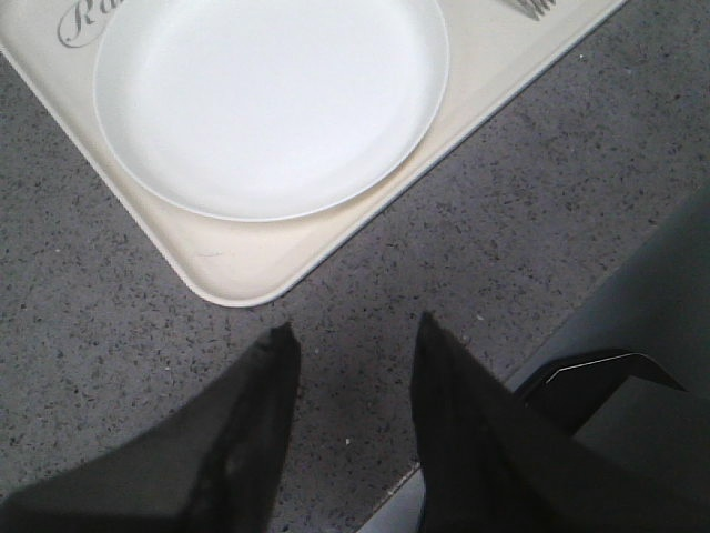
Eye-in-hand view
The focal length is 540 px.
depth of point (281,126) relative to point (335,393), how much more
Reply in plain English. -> It's 5 cm farther away.
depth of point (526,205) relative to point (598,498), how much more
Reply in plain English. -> It's 20 cm farther away.
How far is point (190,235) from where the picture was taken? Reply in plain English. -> That's 27 cm.
